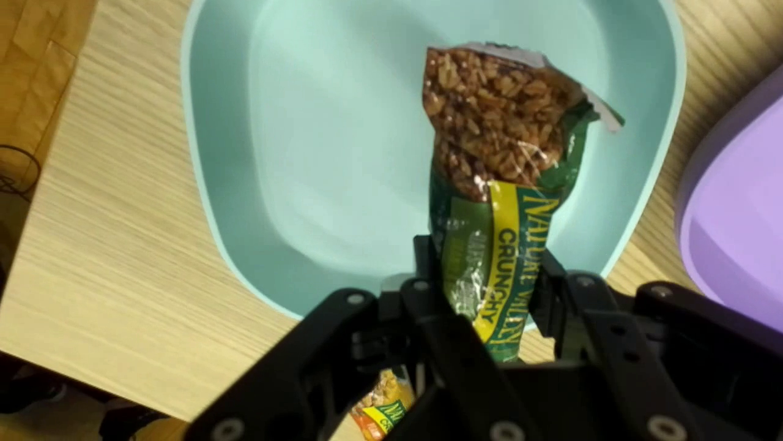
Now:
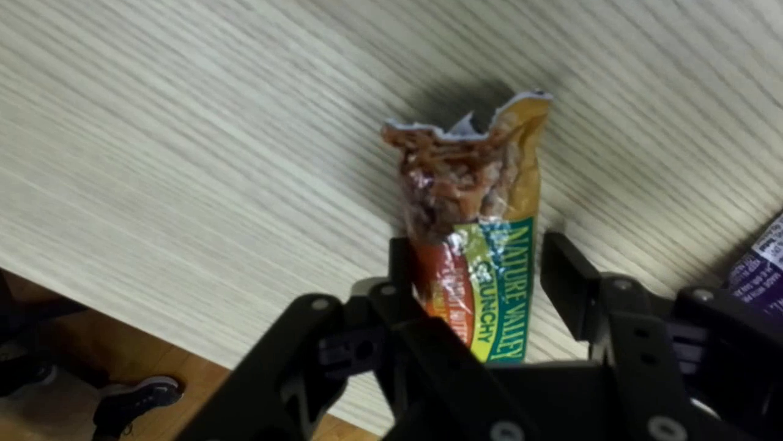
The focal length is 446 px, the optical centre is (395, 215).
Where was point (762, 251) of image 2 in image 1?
hidden
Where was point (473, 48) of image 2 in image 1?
hidden
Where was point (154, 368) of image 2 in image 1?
hidden
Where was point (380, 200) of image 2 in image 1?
hidden
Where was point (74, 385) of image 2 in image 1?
[81, 401]
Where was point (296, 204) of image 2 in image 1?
hidden
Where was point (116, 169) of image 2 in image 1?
[214, 362]
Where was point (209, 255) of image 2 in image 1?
hidden
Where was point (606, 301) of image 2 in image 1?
on the gripper
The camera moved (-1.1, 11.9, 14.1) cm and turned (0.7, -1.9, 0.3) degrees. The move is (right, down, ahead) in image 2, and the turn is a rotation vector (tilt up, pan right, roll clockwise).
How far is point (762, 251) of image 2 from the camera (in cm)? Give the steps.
Match in image 1: hidden, so can't triangulate
Estimated depth ~ 15.4 cm
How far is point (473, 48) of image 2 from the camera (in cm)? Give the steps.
Match in image 1: hidden, so can't triangulate
Estimated depth ~ 13.1 cm
